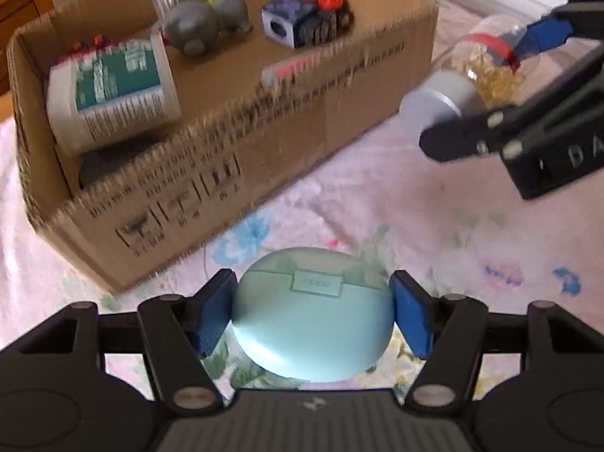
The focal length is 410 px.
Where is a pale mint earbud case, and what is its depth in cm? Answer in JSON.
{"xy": [314, 328], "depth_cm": 12.7}
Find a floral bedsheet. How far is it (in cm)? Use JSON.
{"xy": [565, 230], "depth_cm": 21.7}
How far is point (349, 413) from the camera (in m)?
0.056
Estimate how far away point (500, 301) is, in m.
0.195
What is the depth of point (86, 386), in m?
0.056
